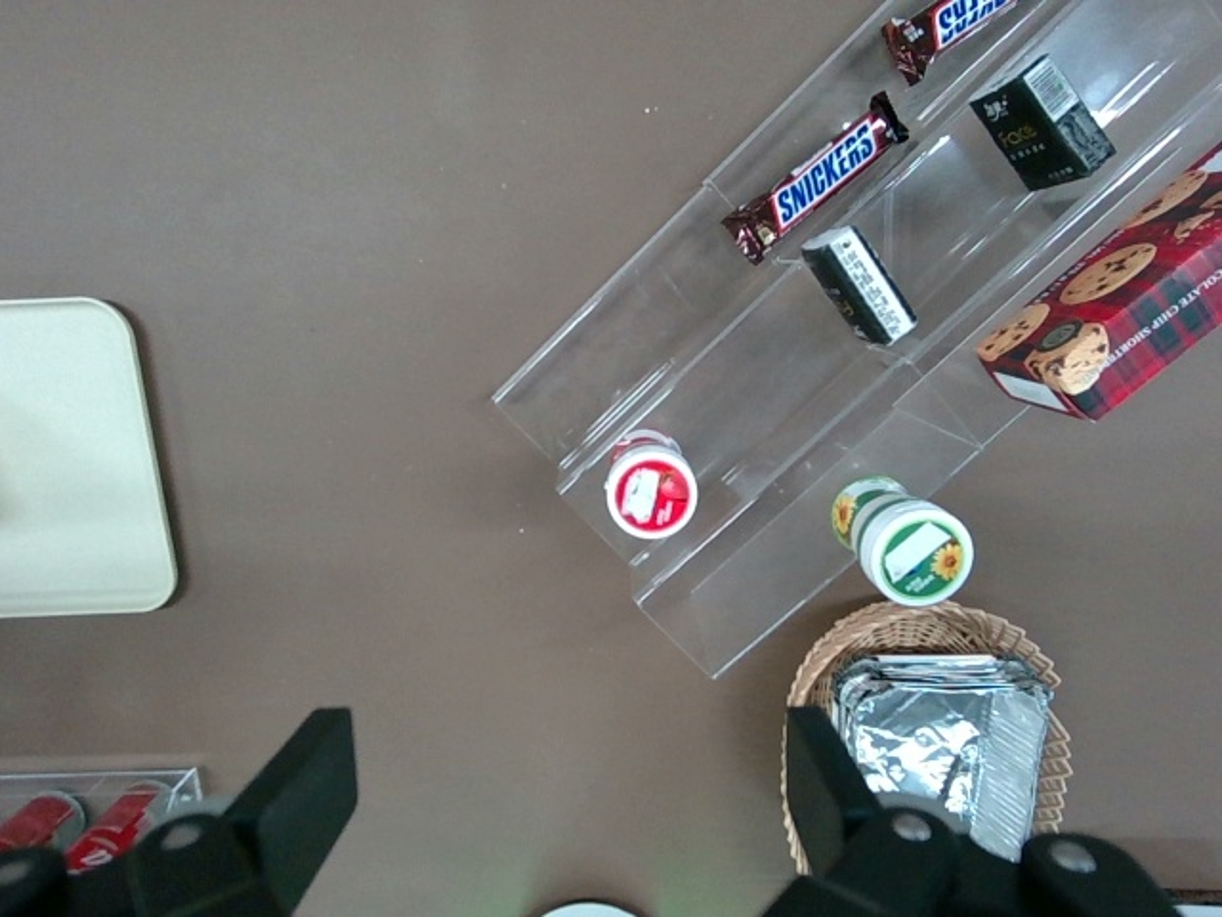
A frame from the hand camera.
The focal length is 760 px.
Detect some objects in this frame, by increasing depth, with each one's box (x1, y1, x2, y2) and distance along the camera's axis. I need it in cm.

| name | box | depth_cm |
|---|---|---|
| chocolate bar | [802, 227, 916, 346] | 40.5 |
| chocolate bar | [722, 94, 909, 264] | 48.1 |
| silver foil package | [832, 655, 1052, 862] | 58.4 |
| clear plastic tray | [496, 0, 1222, 676] | 59.9 |
| wicker basket | [781, 602, 1071, 875] | 61.8 |

